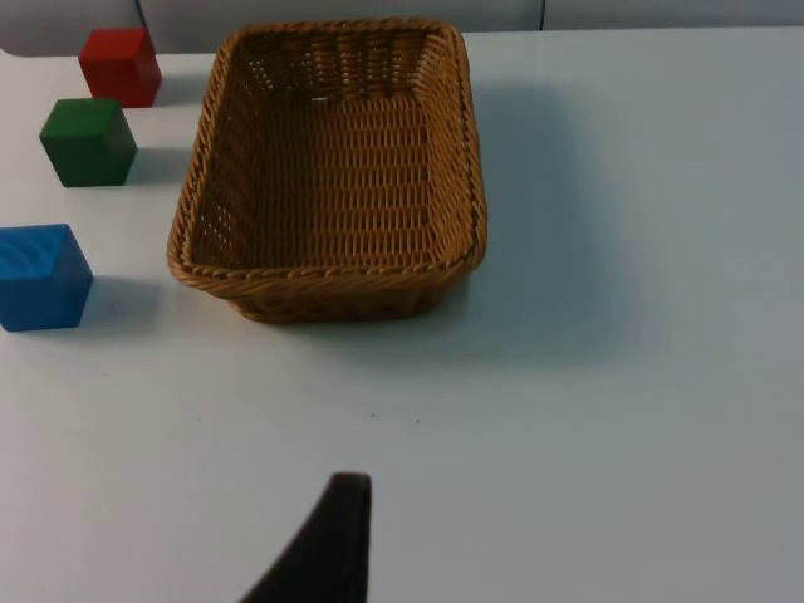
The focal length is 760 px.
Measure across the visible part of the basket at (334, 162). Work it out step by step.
Physical size ≈ 19.7 cm
Edges: (185, 176), (482, 166)
Apparent size = √((482 - 185)² + (176 - 166)²) = 297 px
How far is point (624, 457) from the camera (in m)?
0.436
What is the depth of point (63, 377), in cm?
49.4
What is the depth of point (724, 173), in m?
0.595
